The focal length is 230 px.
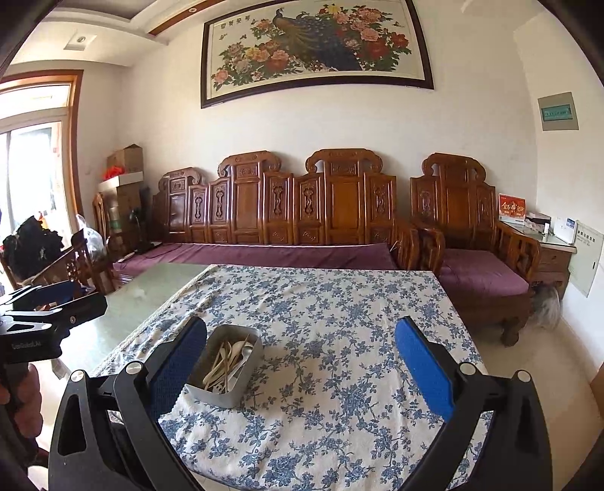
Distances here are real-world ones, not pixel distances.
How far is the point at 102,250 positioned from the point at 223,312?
1.679 metres

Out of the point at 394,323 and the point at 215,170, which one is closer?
the point at 394,323

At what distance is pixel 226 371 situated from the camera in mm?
456

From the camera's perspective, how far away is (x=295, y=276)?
91.3 centimetres

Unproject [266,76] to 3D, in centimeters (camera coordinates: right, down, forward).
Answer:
(-25.8, -134.2, 135.5)

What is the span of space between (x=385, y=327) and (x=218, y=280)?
0.653 m

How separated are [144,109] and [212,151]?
3.612 feet

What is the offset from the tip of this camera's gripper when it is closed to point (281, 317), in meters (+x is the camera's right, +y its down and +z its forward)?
(-0.058, 0.146, 0.538)

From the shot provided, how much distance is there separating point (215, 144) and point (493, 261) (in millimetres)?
2180

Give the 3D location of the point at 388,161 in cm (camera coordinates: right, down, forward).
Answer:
(60.3, -64.1, 142.7)

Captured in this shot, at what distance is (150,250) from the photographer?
1.702m

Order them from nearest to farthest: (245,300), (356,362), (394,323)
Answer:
1. (356,362)
2. (394,323)
3. (245,300)

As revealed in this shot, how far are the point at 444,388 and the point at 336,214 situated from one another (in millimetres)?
1514

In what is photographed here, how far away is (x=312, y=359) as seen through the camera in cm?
50.3

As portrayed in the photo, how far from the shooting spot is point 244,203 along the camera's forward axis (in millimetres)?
1675

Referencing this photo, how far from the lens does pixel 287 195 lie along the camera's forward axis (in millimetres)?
1594

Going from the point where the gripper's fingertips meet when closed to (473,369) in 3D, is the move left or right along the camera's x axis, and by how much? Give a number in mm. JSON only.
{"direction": "right", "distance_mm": 66}

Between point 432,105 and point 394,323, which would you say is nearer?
point 394,323

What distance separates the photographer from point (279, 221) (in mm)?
1630

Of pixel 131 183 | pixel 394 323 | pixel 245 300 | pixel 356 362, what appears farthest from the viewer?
pixel 131 183

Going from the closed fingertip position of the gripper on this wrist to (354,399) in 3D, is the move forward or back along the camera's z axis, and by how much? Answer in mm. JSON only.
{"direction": "forward", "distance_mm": 257}

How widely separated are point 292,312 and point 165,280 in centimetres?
63.9

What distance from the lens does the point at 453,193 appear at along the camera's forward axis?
1308 millimetres

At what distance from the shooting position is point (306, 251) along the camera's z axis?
1457mm

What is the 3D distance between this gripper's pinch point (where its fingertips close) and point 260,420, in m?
0.361

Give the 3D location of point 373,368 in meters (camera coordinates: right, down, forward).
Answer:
(0.162, 0.253, 0.459)
